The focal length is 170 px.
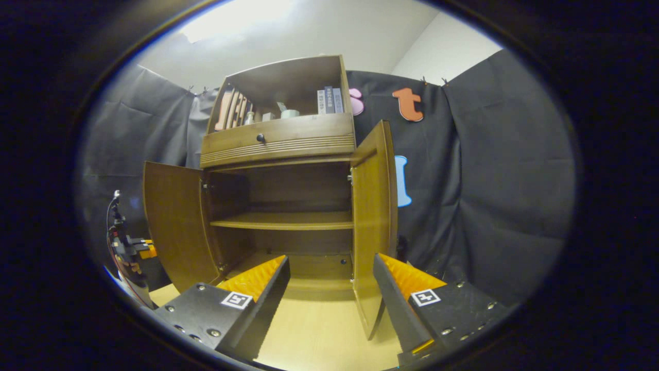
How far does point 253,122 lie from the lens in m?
0.728

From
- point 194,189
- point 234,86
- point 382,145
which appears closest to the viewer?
point 382,145

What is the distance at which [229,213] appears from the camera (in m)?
0.660

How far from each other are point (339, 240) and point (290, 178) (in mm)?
459

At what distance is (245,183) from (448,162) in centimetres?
116.4

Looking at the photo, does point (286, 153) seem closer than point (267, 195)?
Yes

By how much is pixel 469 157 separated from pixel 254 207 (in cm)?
127.1

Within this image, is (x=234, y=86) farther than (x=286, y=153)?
Yes

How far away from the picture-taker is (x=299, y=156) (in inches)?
18.64

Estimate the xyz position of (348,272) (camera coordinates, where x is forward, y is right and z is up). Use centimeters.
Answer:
(64.6, 8.0, -42.0)

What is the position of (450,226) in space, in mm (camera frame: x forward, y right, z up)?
(775, 723, -255)

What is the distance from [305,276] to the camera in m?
0.623

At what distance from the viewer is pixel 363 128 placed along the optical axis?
0.875 meters

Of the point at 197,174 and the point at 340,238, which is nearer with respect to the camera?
the point at 197,174

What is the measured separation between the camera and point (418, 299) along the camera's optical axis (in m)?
0.061

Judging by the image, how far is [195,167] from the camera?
2.549 ft

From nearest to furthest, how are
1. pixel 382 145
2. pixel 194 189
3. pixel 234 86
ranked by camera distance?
pixel 382 145 → pixel 194 189 → pixel 234 86

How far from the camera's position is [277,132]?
47.7 centimetres

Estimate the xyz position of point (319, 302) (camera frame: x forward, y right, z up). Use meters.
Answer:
(0.517, -0.041, -0.512)

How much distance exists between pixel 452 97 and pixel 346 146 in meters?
0.999

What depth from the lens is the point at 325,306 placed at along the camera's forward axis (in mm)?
488

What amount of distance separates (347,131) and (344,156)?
89 mm

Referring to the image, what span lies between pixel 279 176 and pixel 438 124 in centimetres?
102.0
